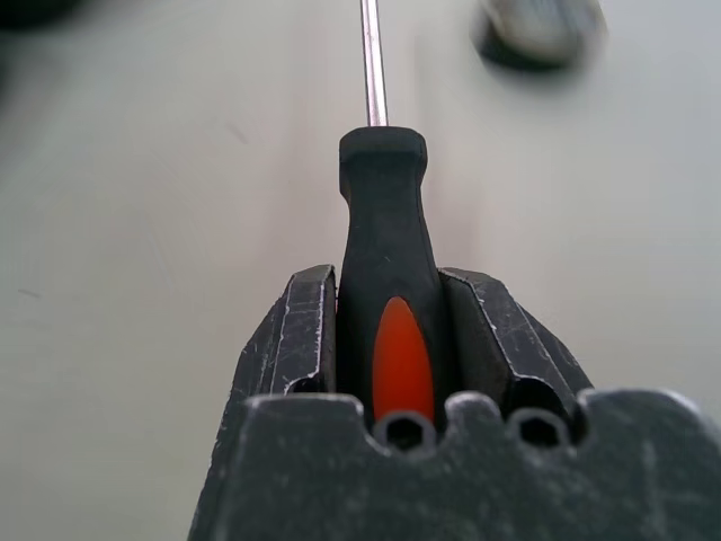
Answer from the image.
Query: Find the depth of the long screwdriver at (388,214).
a. 9.7 cm
b. 15.2 cm
c. 4.0 cm
d. 6.2 cm
Result: a
Query: How far is the point at (286,354) from where the picture was taken?
a. 6.5 cm
b. 12.2 cm
c. 1.9 cm
d. 3.5 cm
Result: a
Query: distance from camera to the point at (394,278)?
a. 1.3 cm
b. 4.6 cm
c. 8.8 cm
d. 2.4 cm
Result: c
Query: For this image, determine the depth of the point at (542,343).
a. 12.7 cm
b. 6.8 cm
Result: b
Query: Find the depth of the point at (229,151).
a. 5.6 cm
b. 9.3 cm
c. 15.5 cm
Result: c
